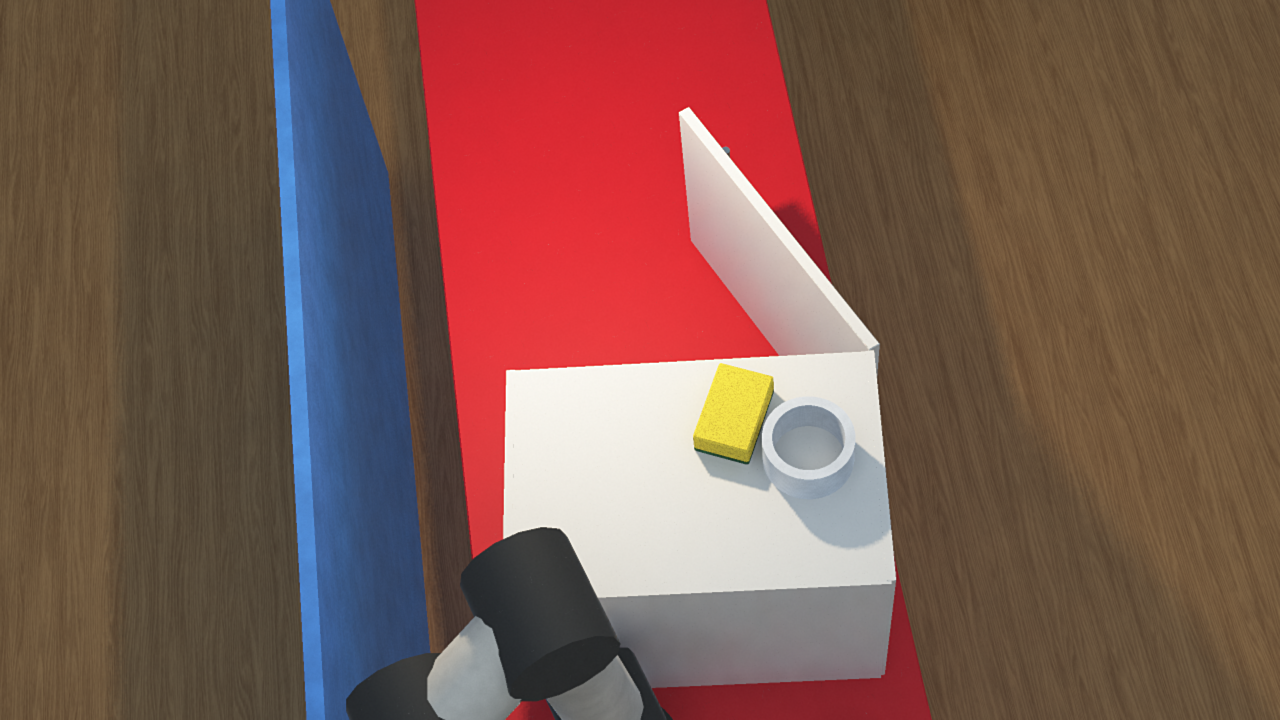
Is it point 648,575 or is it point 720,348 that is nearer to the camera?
point 648,575

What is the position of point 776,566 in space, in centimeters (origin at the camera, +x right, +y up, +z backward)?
(14.1, -21.3, -186.9)

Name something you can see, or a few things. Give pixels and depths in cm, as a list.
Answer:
- sponge (733, 413): 192.3 cm

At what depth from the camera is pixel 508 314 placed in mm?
2376

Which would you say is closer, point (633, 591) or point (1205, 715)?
point (633, 591)

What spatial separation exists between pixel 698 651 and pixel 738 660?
0.181 feet

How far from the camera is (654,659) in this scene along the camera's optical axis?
2.03 m

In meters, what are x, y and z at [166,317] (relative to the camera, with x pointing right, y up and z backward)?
(-0.844, 0.076, -3.234)

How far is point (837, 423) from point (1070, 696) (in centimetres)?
107.2

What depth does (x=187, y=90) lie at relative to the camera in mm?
3486

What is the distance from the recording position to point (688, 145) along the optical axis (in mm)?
2199

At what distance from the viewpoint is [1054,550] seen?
288.8 centimetres

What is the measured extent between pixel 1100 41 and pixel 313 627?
202.9cm

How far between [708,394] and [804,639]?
29.2 cm

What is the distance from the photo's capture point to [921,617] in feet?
9.35

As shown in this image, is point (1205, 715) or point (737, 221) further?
point (1205, 715)

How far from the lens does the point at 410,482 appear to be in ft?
9.75

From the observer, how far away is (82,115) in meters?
3.48
